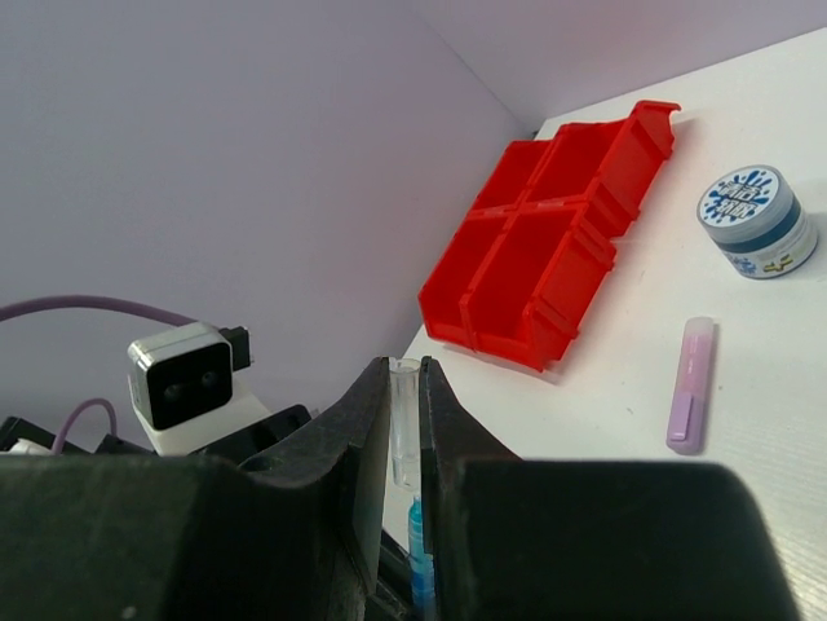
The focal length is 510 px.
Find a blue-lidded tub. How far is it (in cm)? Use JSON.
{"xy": [751, 212], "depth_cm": 37.7}
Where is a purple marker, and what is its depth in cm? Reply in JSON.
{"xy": [685, 434], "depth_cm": 38.0}
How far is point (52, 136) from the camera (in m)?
0.612
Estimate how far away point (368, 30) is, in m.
0.793
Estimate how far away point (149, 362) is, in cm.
23.3
